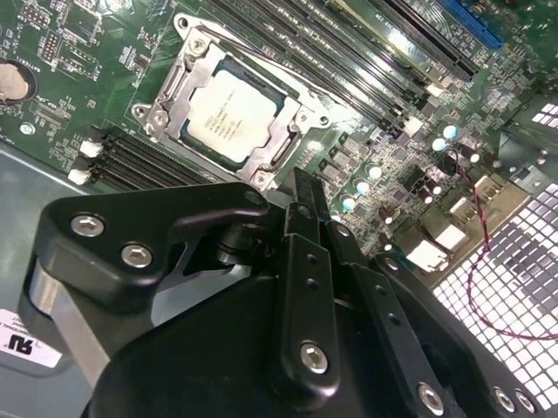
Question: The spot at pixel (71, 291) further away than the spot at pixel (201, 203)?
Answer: no

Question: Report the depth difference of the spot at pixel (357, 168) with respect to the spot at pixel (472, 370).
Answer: roughly 14.4 centimeters

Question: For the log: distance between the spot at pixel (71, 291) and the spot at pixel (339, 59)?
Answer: roughly 17.8 centimeters

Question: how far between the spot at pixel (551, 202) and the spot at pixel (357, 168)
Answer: roughly 10.8 centimeters

